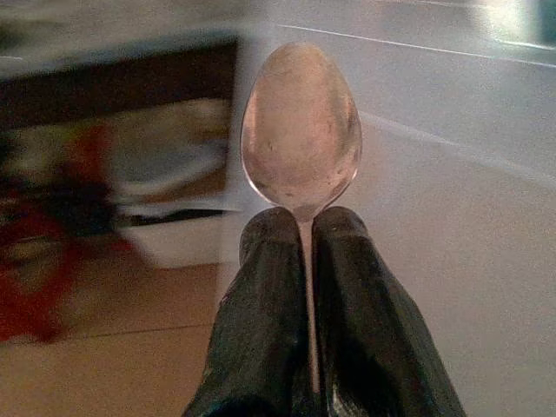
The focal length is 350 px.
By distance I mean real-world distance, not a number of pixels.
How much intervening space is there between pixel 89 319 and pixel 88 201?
1.029ft

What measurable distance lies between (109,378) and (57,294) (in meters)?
0.281

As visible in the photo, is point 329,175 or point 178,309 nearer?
point 329,175

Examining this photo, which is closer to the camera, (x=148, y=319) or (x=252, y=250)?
(x=252, y=250)

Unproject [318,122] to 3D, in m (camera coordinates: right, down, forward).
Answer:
(0.014, -0.029, 0.122)

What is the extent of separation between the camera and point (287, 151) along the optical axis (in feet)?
0.393

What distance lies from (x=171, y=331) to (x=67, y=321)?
27.7cm

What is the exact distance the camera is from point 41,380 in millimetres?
806

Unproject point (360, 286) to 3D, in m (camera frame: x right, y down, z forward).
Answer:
(0.015, 0.015, 0.065)

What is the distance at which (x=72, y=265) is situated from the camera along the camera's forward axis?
0.978m

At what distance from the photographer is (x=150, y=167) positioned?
87.3 cm

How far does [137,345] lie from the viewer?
2.719 feet

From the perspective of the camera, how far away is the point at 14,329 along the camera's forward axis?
2.866 ft

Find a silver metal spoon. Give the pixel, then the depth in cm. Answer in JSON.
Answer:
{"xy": [301, 130], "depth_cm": 12.1}

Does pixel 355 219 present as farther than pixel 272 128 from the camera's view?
No

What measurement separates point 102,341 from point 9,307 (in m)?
0.281

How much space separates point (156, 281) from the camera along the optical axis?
931mm

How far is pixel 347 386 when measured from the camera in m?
0.061
